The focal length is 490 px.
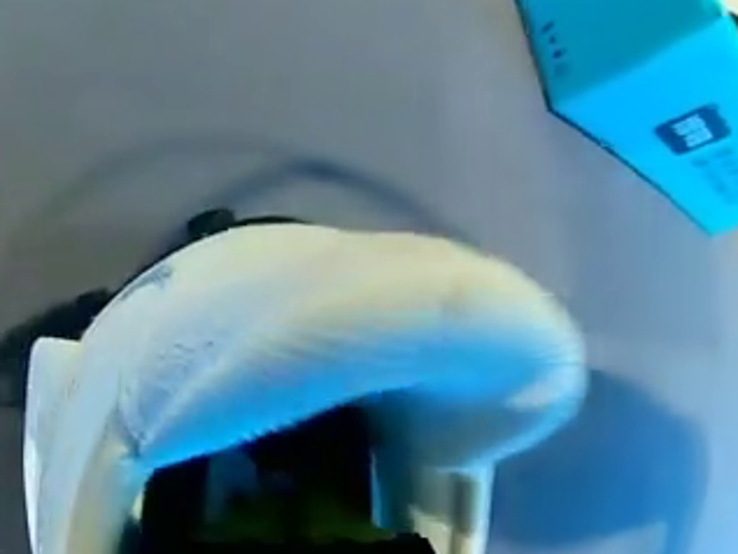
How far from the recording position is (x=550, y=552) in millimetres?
214

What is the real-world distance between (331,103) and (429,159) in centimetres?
5.2

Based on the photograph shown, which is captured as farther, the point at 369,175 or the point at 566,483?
the point at 566,483

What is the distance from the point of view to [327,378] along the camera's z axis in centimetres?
4.4

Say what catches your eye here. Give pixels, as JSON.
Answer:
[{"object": "white shoe", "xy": [324, 347]}]

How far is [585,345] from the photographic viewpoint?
260mm

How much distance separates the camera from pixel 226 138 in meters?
0.164

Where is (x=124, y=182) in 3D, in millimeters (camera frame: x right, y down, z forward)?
(-76, -31, 139)

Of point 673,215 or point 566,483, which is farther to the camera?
point 673,215

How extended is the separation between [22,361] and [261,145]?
0.110 metres

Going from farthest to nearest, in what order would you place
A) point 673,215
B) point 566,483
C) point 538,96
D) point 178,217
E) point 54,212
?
point 673,215
point 538,96
point 566,483
point 178,217
point 54,212

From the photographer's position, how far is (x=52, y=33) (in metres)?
0.133

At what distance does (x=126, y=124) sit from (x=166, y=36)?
0.044 metres

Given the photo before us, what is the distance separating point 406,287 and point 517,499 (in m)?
0.204

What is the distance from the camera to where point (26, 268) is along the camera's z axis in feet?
0.382

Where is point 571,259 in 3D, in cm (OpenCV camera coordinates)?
(11.9, -1.1, 27.0)

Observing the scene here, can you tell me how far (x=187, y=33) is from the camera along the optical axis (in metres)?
0.165

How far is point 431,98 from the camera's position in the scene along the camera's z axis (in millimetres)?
232
